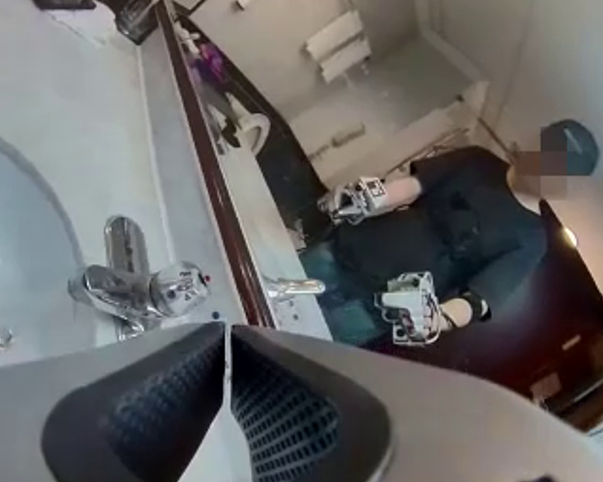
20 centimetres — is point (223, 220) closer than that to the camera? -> no
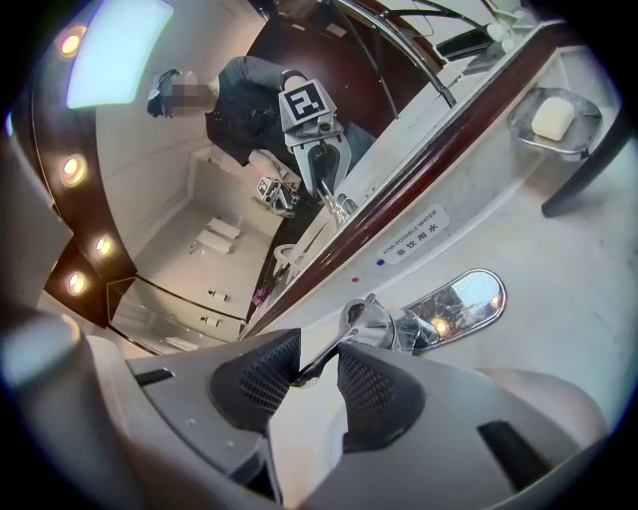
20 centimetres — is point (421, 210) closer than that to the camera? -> yes
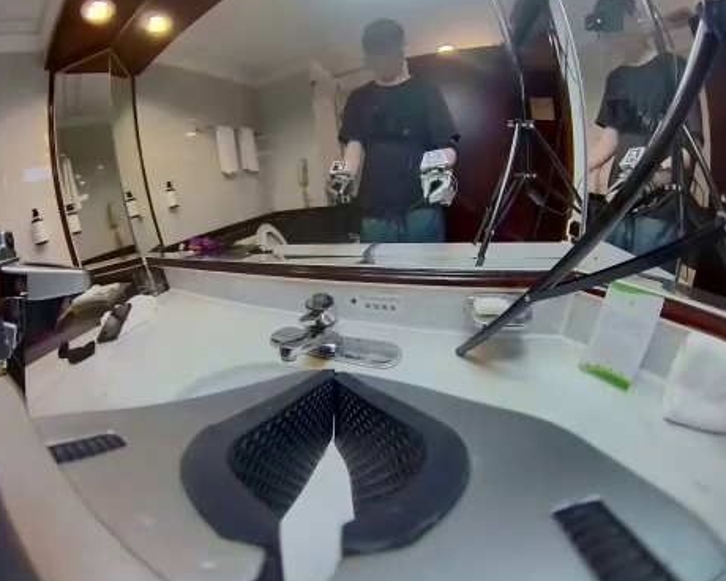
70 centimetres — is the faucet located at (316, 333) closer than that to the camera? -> yes
